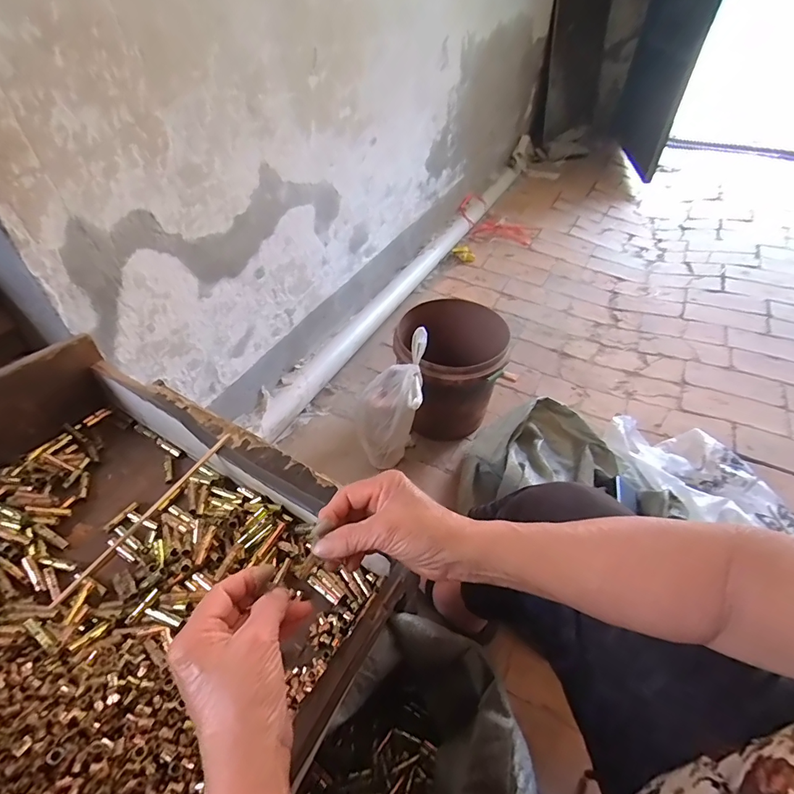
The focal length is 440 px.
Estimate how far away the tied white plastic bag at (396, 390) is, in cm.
92.5
